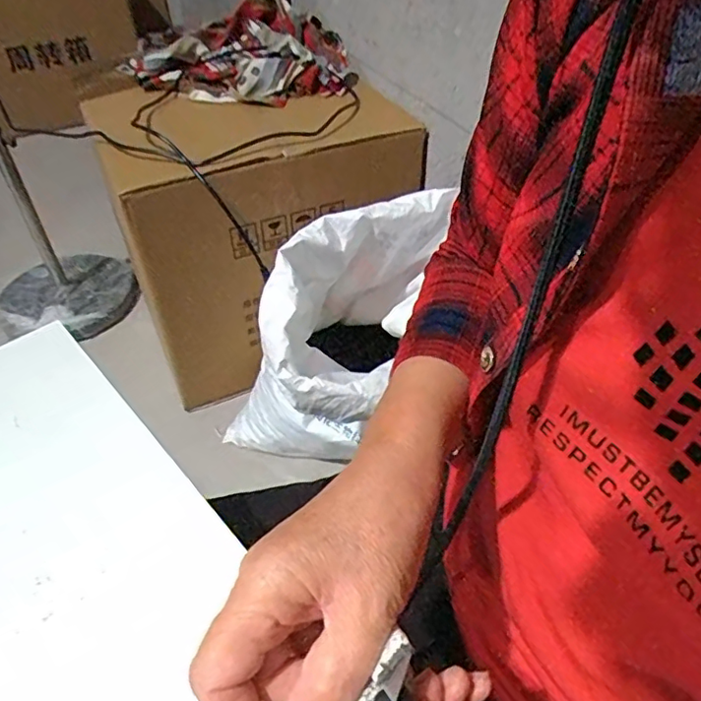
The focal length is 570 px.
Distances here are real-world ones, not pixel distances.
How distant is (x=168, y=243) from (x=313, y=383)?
0.368 m

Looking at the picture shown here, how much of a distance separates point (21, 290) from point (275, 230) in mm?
756

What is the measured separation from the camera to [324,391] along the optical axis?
0.651m

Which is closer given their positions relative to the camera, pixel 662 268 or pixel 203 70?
pixel 662 268

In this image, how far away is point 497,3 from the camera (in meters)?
0.733

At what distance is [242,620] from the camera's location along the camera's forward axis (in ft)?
0.713

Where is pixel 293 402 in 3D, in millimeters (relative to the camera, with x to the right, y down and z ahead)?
(-67, 62, 681)

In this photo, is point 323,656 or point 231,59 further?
point 231,59

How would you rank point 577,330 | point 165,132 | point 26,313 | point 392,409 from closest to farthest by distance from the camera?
point 577,330 → point 392,409 → point 165,132 → point 26,313

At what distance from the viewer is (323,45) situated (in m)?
1.080

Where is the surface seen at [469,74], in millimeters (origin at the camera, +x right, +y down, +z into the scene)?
(171, -398, 823)

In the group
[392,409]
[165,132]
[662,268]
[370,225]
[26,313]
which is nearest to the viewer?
[662,268]

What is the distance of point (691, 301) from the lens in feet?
0.643

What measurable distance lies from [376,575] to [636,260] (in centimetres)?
15.5

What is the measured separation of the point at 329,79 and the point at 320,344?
1.577ft

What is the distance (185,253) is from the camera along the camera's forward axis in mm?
889

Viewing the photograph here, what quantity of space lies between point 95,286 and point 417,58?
903mm

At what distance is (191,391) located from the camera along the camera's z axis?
1.062 m

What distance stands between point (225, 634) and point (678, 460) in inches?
7.22

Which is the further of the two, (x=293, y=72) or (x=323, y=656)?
(x=293, y=72)

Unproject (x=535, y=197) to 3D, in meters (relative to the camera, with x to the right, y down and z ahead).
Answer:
(0.082, -0.068, 0.254)

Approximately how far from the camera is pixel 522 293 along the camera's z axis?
0.855 feet

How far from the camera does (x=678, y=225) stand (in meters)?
0.194
